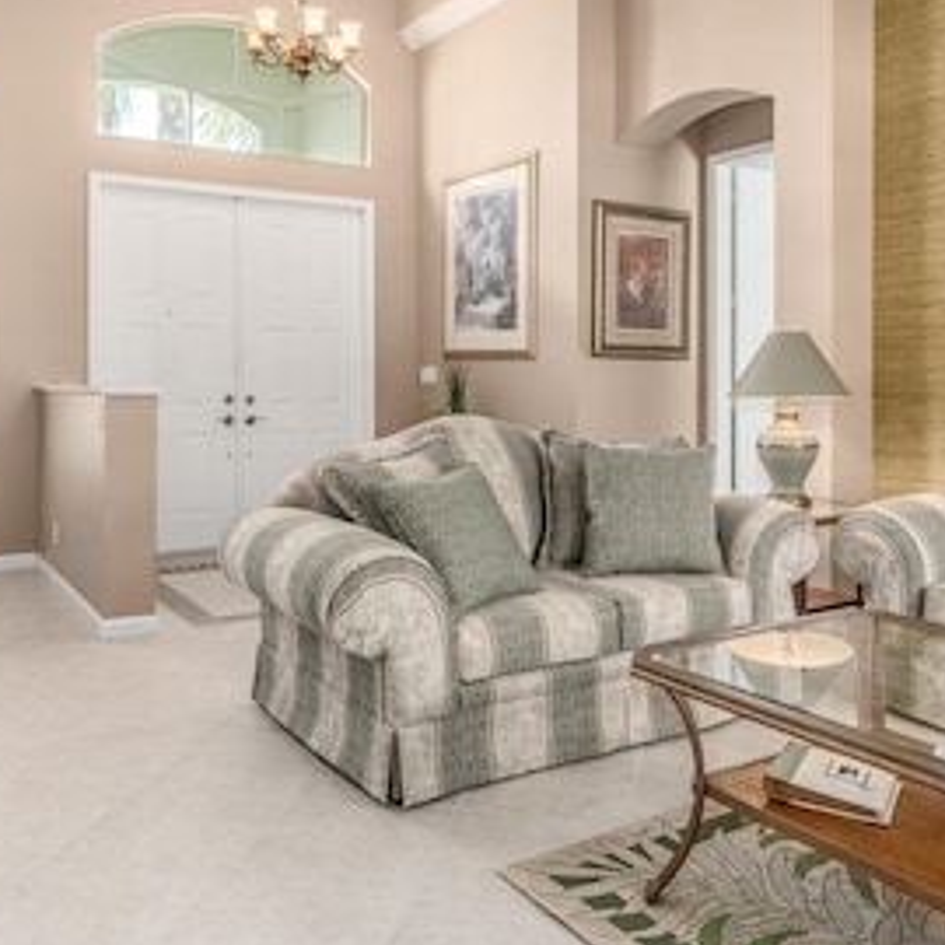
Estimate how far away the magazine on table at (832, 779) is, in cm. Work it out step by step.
Edges: (767, 766), (897, 802)
Real span ~ 28.3 cm
Span in the image = sqrt((897 - 767)**2 + (802 - 766)**2) = 135 px
Focal length ~ 1080 px
Depth = focal length * real span / span in the image = 1080 * 28.3 / 135 = 226.4 cm
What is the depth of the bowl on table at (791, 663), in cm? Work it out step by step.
Edges: (729, 642), (849, 667)
Real span ~ 27.2 cm
Span in the image = sqrt((849 - 729)**2 + (667 - 642)**2) = 123 px
Depth = focal length * real span / span in the image = 1080 * 27.2 / 123 = 238.8 cm
